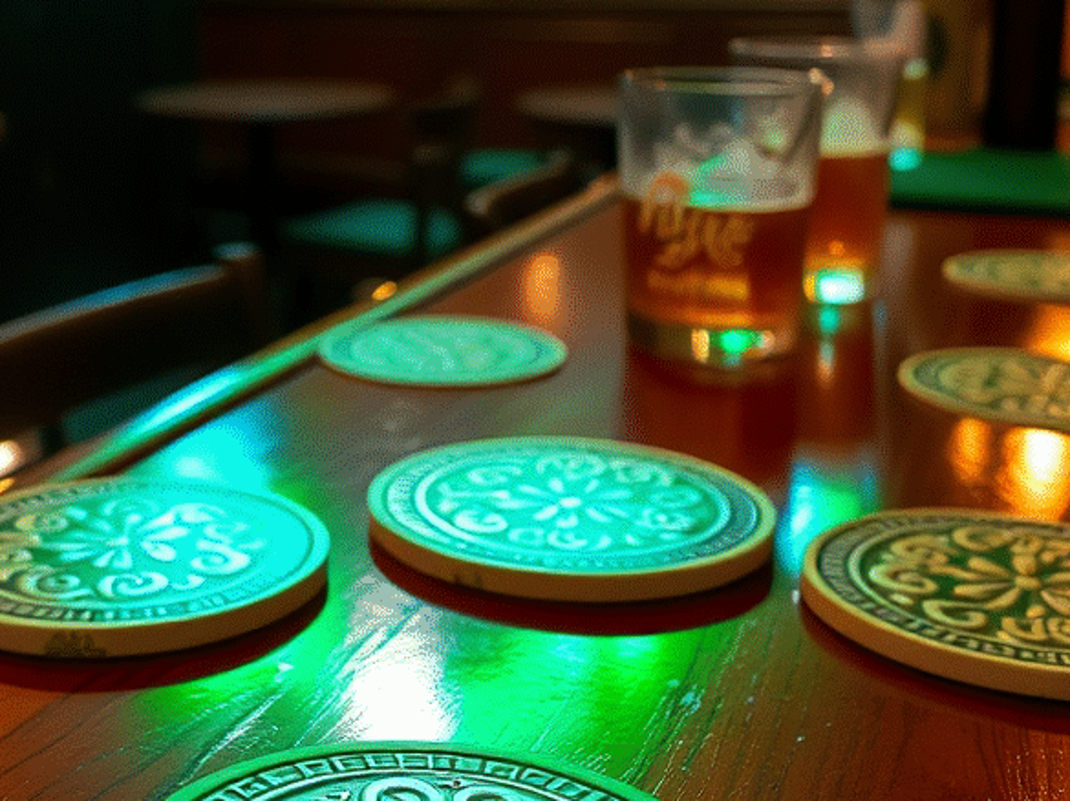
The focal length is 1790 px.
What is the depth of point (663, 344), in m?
0.884
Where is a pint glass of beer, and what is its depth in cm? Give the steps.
Position in the image: (717, 209)
Edge pixels: (708, 370), (723, 72)
Apparent span = sqrt((723 - 708)^2 + (370 - 72)^2) = 298 px
True span ≈ 14.0 cm
Depth = focal length * true span / apparent span = 1790 * 14.0 / 298 = 84.1 cm
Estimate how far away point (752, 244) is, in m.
0.831
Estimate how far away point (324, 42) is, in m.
3.599
